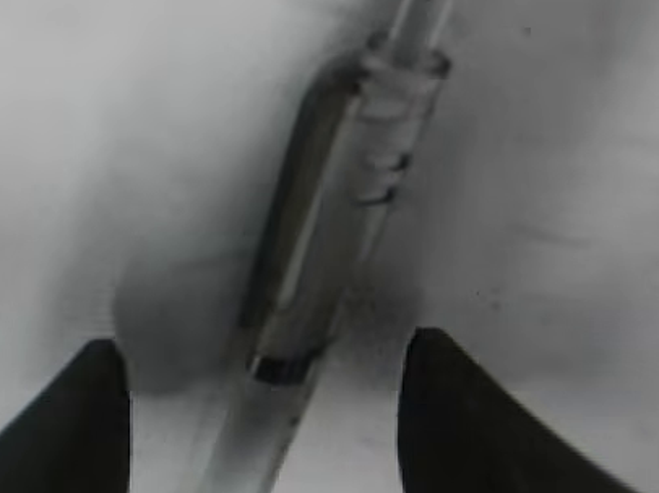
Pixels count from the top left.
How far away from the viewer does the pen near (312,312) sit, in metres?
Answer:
0.118 m
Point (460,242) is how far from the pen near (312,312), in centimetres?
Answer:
2.4 cm
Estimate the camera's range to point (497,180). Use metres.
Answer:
0.115 m
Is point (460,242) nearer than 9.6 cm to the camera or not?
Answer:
no
